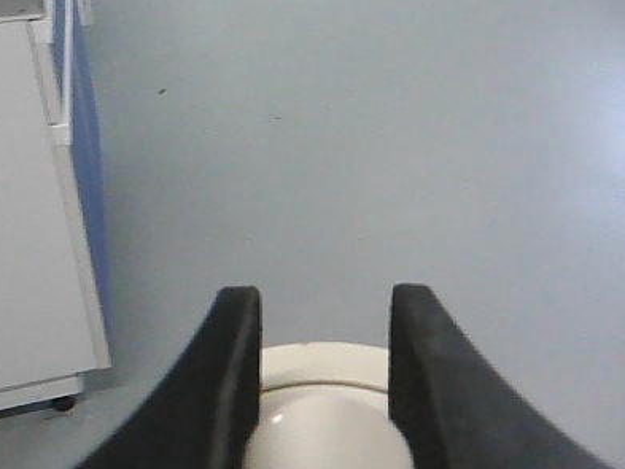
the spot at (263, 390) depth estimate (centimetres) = 11
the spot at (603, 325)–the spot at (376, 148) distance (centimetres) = 73
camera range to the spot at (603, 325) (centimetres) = 151
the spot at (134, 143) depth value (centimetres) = 202
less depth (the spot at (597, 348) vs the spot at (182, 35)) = spot at (597, 348)
